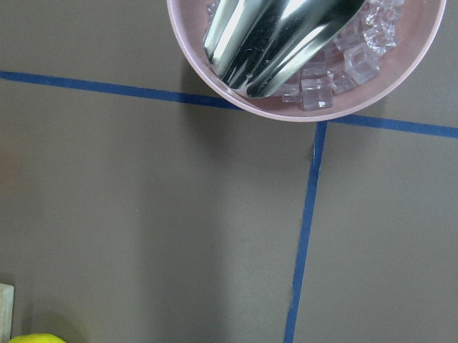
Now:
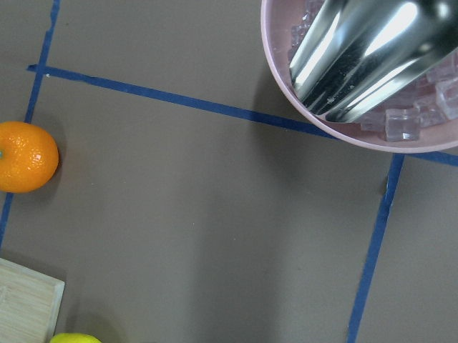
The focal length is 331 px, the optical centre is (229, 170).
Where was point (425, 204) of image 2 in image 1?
[349, 164]
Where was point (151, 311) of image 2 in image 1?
[106, 301]
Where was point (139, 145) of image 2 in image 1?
[70, 139]
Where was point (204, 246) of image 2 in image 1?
[150, 231]
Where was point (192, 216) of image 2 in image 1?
[134, 203]
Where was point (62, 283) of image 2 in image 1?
[11, 287]
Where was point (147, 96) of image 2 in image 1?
[72, 88]
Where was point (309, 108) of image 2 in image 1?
[230, 86]
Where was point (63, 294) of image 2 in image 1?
[14, 298]
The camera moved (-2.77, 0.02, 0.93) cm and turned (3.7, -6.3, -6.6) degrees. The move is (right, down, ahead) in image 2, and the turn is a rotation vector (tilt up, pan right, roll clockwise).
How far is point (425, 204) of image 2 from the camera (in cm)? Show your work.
Same point in image 1: (349, 164)
Lens distortion: small
With the camera's turn undone = (349, 164) rotated by (-3.7, 6.3, 6.6) degrees = (391, 202)
Shift in x = 391 − 425 = -34 px
Pixels from centre = 391 − 229 = 162 px
Depth = (focal length × move right − pixels from centre × move ahead) ÷ shift = (331 × (-2.77) − 162 × 0.93) ÷ (-34) = (-916.87 − 150.66) ÷ (-34) = -1067.53 ÷ (-34) = 31.4 cm
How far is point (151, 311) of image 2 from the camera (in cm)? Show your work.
Same point in image 1: (106, 301)
Lens distortion: small
With the camera's turn undone = (106, 301) rotated by (-3.7, 6.3, 6.6) degrees = (128, 308)
Shift in x = 128 − 151 = -23 px
Pixels from centre = 128 − 229 = -101 px
Depth = (focal length × move right − pixels from centre × move ahead) ÷ shift = (331 × (-2.77) − (-101) × 0.93) ÷ (-23) = (-916.87 − (-93.93)) ÷ (-23) = -822.94 ÷ (-23) = 35.8 cm
